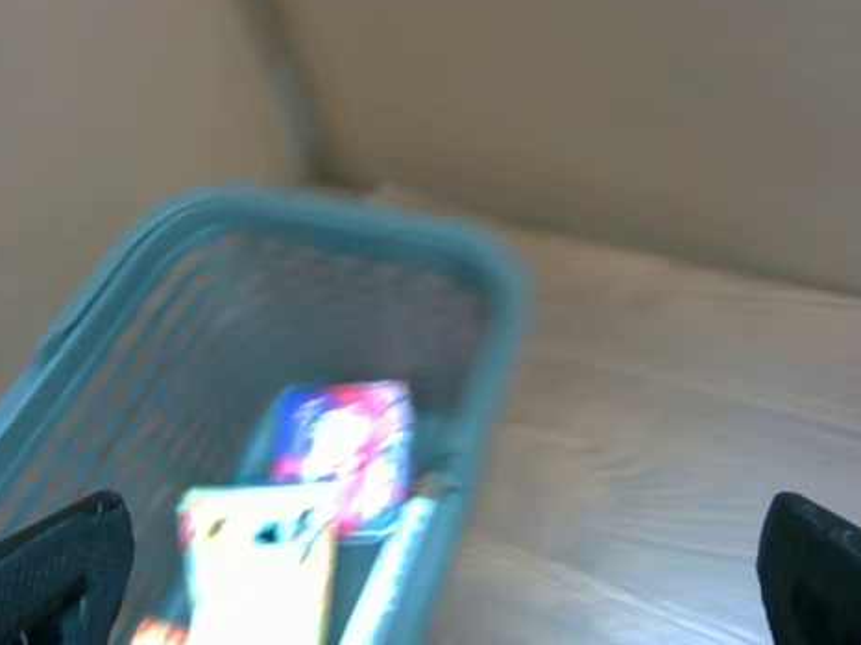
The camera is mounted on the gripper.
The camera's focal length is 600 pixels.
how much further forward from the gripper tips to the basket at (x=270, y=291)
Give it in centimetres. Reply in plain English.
39.8 centimetres.
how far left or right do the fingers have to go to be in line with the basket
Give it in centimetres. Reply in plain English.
From here, 14.1 centimetres to the left.
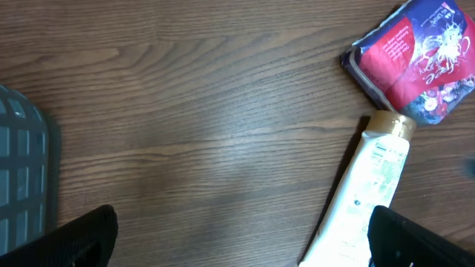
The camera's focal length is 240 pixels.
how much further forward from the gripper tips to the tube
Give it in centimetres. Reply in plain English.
12.0 centimetres.
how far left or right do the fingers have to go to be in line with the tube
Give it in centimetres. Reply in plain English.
From here, 11.6 centimetres to the right.
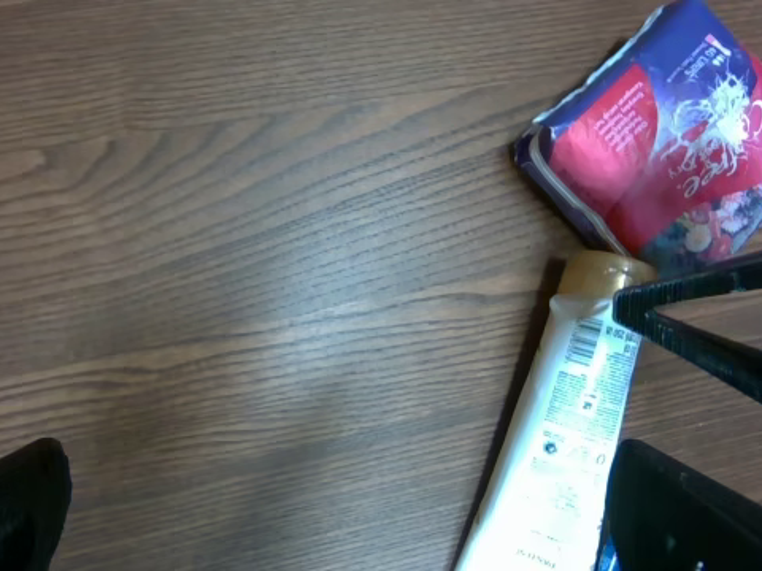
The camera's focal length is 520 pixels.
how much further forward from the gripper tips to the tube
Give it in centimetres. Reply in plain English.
12.8 centimetres.
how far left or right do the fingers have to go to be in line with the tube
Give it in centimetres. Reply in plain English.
From here, 11.6 centimetres to the right.
